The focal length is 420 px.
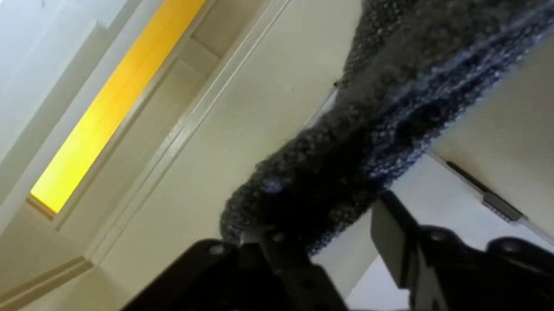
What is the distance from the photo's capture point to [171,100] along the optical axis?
4.951 feet

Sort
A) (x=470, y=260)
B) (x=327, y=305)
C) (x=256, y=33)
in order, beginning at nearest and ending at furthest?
(x=327, y=305) → (x=470, y=260) → (x=256, y=33)

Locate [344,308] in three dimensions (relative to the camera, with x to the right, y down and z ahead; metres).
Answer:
(0.014, 0.032, 0.089)

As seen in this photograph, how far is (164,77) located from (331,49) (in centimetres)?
59.6

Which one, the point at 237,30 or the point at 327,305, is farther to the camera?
the point at 237,30

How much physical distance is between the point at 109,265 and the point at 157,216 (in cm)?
27.7

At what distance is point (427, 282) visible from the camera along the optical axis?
4.36 inches

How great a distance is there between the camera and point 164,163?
4.959ft

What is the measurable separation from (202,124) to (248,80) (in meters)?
0.224

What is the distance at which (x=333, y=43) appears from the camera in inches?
56.81

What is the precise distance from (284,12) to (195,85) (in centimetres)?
39.7

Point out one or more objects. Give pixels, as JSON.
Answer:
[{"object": "blanket", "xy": [404, 80]}]

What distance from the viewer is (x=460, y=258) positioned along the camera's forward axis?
11.4cm

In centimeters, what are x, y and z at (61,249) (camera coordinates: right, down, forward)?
(-82.4, 36.2, 157.7)

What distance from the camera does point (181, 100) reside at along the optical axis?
1507 millimetres

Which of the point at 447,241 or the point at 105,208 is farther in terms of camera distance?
the point at 105,208

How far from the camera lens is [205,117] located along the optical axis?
4.869ft

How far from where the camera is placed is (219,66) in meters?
1.467
